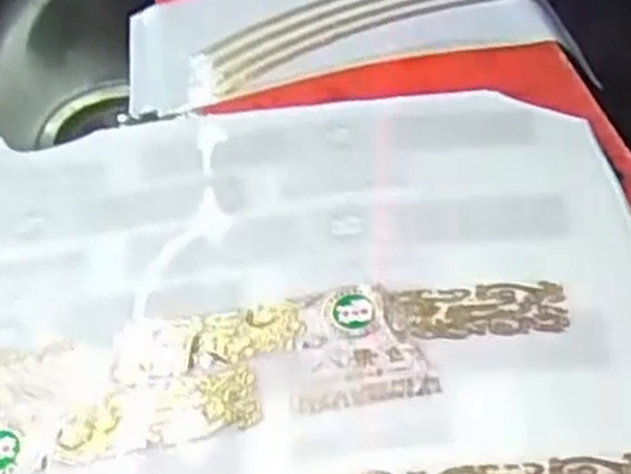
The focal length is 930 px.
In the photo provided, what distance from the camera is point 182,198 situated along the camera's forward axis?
426 mm

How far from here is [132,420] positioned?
1.149 feet

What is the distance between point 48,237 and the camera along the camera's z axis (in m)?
0.43

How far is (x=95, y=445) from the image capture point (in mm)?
347

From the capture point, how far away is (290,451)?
33.5 cm

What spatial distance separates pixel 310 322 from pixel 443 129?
0.445 feet

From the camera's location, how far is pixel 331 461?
13.01 inches

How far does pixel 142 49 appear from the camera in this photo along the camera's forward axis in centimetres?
54.8

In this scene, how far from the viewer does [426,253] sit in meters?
0.39

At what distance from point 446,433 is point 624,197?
0.15 metres

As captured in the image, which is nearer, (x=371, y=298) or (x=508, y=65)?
(x=371, y=298)

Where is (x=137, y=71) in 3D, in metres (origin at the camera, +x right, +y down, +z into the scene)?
(-0.102, -0.095, 0.544)

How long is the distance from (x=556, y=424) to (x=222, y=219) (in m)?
0.17

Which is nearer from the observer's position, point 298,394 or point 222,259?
point 298,394

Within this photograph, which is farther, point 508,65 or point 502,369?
point 508,65

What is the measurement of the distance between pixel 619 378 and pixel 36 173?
0.29 m

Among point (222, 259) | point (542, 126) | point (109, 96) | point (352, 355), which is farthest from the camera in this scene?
point (109, 96)

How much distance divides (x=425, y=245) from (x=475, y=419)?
88mm

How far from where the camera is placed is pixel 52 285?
0.41 metres

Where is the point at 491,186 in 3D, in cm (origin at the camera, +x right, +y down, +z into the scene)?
(8.0, -2.3, 41.9)

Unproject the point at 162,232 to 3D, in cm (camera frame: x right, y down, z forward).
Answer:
(-6.6, -0.2, 41.4)

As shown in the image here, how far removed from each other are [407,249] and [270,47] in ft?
0.64

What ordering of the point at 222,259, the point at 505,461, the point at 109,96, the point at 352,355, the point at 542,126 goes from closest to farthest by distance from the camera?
the point at 505,461 < the point at 352,355 < the point at 222,259 < the point at 542,126 < the point at 109,96
